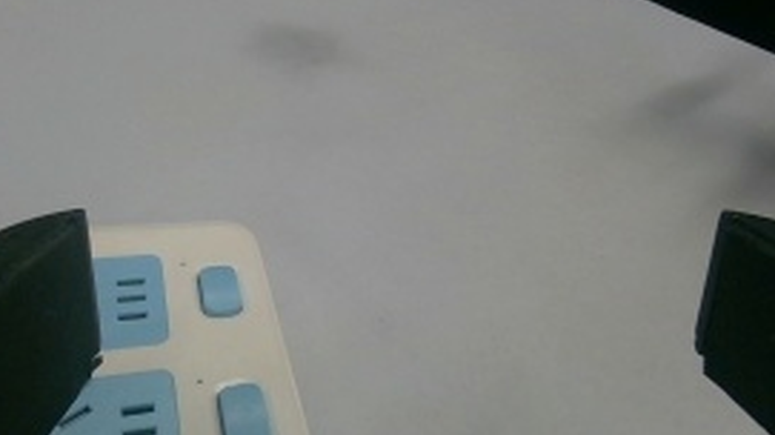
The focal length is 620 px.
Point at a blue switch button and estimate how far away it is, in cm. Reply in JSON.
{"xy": [241, 399], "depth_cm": 16.1}
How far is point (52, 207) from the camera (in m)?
0.239
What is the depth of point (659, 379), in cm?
23.1
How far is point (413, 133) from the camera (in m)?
0.328
